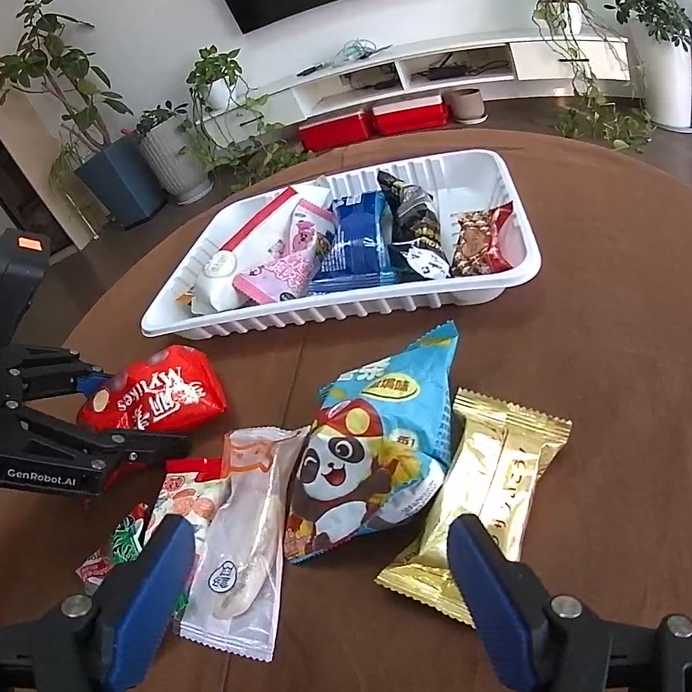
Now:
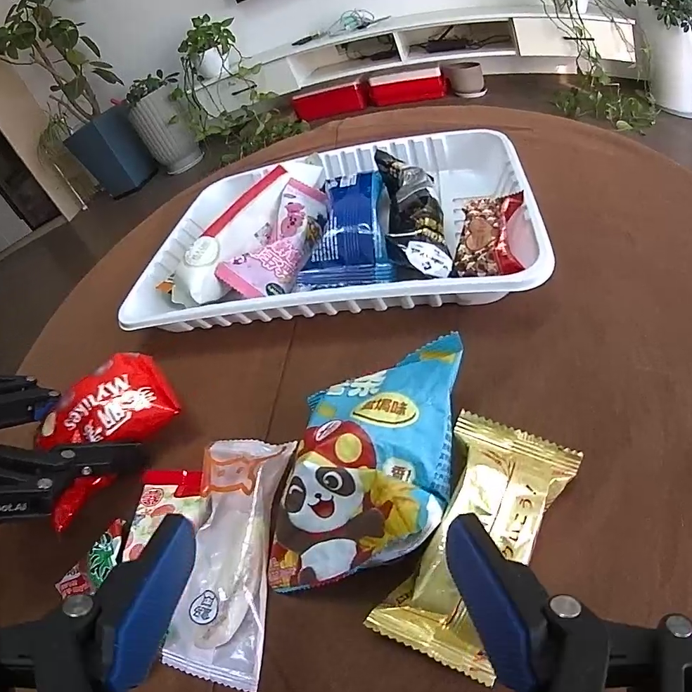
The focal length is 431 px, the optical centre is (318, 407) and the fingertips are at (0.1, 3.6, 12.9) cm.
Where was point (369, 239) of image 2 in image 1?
[374, 251]
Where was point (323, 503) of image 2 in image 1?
[335, 472]
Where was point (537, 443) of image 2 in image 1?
[529, 414]
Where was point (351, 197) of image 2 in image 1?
[357, 214]
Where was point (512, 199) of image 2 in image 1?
[502, 209]
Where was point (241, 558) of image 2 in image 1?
[259, 529]
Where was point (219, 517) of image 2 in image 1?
[238, 496]
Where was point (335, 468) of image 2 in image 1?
[346, 438]
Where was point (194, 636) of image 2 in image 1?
[212, 605]
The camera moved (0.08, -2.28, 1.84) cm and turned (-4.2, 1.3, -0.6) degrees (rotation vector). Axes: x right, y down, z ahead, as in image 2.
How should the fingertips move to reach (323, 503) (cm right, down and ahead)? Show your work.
Same point in image 1: (335, 472)
Lens distortion: small
With the camera's turn undone = (335, 472) rotated by (4.2, -1.3, 0.6) degrees = (325, 440)
Parallax in y = 440 − 503 = -63 px
Pixels from centre = 440 − 407 = 33 px
Depth = (focal length × move down − pixels from centre × move ahead) / parallax = (431 × (-2.28) − 33 × 1.84) / (-63) = (-982.68 − 60.72) / (-63) = -1043.4 / (-63) = 16.6 cm
Right of the camera = (x − centre x) × depth / focal length = (323 − 318) × 16.6 / 431 = 0.2 cm
Down from the camera = (y − centre y) × depth / focal length = (503 − 407) × 16.6 / 431 = 3.7 cm
From the fingertips = (right, down, depth) − fingertips = (0.2, 3.7, 16.6) − (0.1, 3.6, 12.9) = (0.1, 0.1, 3.7) cm
Would the fingertips close on that exact spot? no
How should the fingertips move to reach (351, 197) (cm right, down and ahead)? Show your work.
Same point in image 1: (357, 214)
Lens distortion: too large to triangulate
Estimated depth ≈ 27.0 cm
Right of the camera ≈ 2.3 cm
Down from the camera ≈ -14.4 cm
From the fingertips = (right, down, depth) − fingertips = (2.3, -14.4, 27.0) − (0.1, 3.6, 12.9) = (2.2, -18.0, 14.1) cm
Would the fingertips close on that exact spot? no
